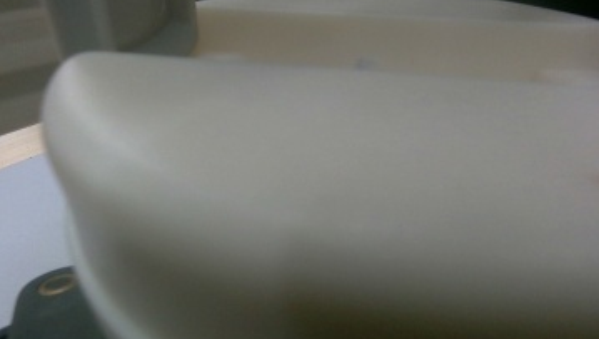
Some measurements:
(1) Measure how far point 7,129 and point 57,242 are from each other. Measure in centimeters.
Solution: ~128.5 cm
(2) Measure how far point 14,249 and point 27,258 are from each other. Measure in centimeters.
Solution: ~1.1 cm
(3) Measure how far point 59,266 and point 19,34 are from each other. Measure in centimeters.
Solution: ~125.5 cm
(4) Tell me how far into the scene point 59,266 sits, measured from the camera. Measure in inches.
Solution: ~6.5 in
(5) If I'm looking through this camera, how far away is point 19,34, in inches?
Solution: ~43.0 in
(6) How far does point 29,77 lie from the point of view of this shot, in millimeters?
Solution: ~1147 mm
